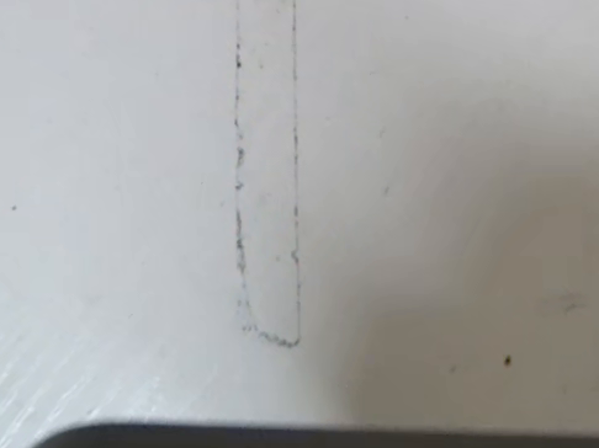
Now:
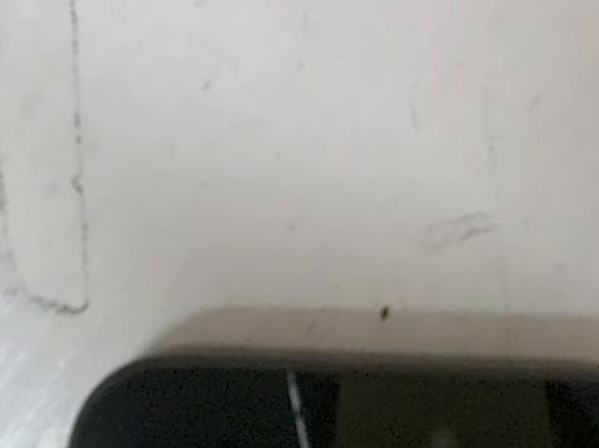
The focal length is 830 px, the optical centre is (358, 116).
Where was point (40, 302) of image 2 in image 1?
[266, 336]
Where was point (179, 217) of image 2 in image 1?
[364, 282]
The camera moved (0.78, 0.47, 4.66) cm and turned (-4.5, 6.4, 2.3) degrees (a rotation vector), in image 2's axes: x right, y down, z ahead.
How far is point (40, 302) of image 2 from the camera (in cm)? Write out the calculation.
In image 1: (266, 336)
Lens distortion: small, but non-square pixels can throw off triangulation
Estimated depth ~ 10.5 cm
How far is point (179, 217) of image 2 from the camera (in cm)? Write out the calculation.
In image 1: (364, 282)
Lens distortion: small, but non-square pixels can throw off triangulation
Estimated depth ~ 10.5 cm
